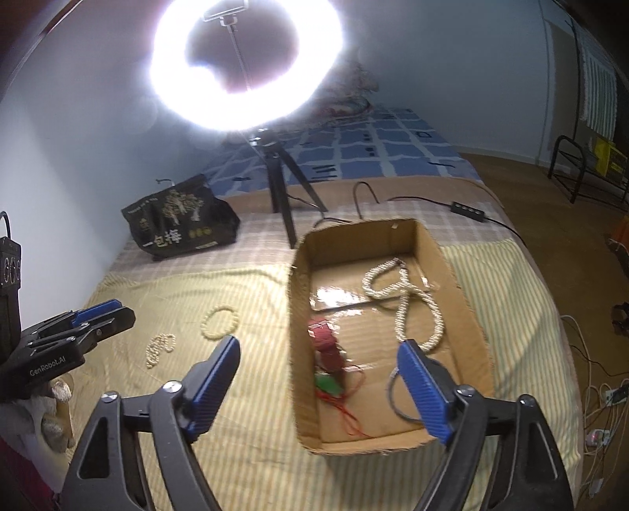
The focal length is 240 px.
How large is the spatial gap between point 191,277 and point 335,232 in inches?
10.70

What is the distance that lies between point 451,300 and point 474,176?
1.567ft

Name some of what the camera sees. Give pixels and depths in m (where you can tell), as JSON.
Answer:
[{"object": "open brown cardboard box", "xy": [302, 295], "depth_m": 0.292}, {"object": "long white beaded necklace", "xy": [405, 298]}]

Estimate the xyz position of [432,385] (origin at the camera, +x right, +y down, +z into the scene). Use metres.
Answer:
(0.044, 0.042, 0.077)

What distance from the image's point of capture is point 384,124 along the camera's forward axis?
2.989 feet

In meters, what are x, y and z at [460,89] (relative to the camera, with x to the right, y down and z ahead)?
(0.932, -1.195, 1.012)

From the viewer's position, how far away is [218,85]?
0.254 metres

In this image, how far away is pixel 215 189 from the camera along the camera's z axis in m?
0.694

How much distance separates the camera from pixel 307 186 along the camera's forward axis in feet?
1.405

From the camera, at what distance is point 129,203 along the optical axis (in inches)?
22.30

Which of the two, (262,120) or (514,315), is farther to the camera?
(262,120)

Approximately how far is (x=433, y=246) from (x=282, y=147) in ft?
0.904

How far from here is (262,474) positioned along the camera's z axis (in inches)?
7.19

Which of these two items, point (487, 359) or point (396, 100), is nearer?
point (487, 359)

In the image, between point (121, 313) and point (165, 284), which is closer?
point (121, 313)

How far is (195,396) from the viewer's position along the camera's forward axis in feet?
0.224

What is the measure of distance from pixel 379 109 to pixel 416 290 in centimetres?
132.5

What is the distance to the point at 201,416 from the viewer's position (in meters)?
0.065
